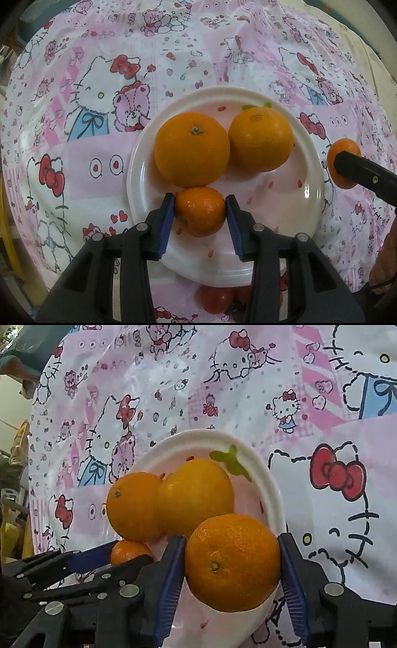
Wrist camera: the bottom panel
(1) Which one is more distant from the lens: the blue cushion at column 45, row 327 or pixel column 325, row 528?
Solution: I think the blue cushion at column 45, row 327.
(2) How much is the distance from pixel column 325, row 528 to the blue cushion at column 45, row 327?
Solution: 604 mm
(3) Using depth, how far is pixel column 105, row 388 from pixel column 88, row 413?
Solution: Somewhere around 45 mm.
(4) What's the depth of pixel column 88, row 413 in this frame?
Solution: 369 mm.
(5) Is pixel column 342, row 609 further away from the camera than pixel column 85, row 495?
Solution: no
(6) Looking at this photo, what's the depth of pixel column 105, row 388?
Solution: Close to 364 mm.
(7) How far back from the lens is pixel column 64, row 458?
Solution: Estimated at 357 mm.
